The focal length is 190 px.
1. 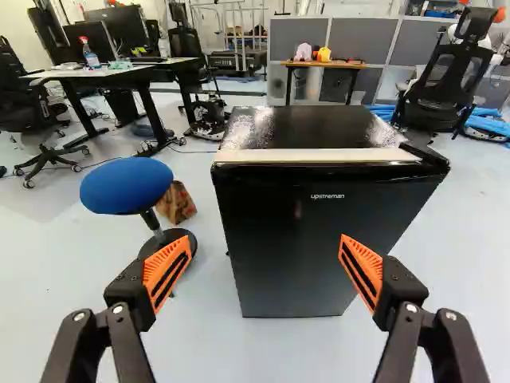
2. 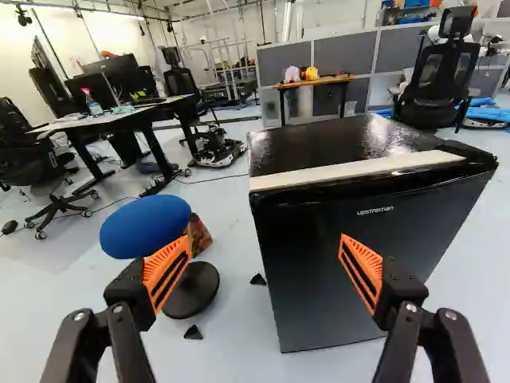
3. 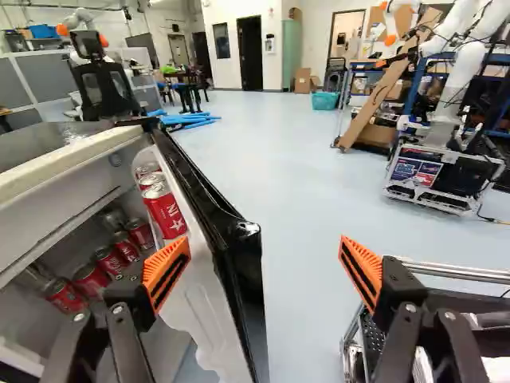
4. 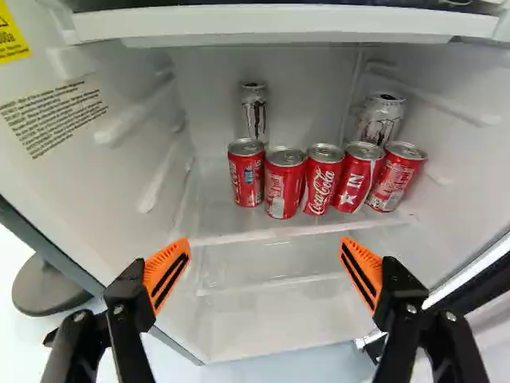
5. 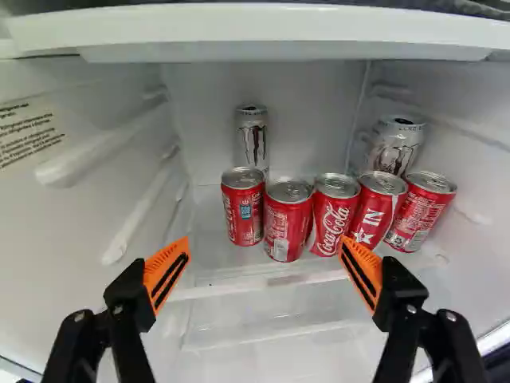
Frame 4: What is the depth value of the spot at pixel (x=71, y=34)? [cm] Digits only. 12.4
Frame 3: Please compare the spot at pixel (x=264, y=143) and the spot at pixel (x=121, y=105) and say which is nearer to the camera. spot at pixel (x=121, y=105)
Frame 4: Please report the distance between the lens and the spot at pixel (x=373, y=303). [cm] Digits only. 12.4
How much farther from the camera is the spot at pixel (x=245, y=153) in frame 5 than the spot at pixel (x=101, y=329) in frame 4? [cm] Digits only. 25.1
